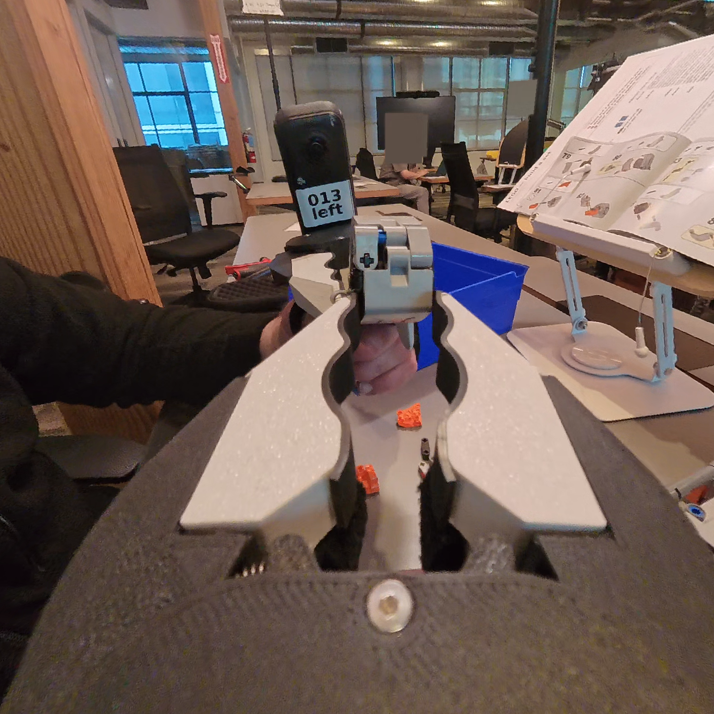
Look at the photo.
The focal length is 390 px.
Of the spot at pixel (638, 155) and the spot at pixel (633, 97), the one with the larger depth is the spot at pixel (633, 97).
Of the spot at pixel (332, 369) and the spot at pixel (306, 130), the one with the larger depth is the spot at pixel (306, 130).
Of the spot at pixel (216, 22) and the spot at pixel (680, 431), the one with the larger depth is the spot at pixel (216, 22).
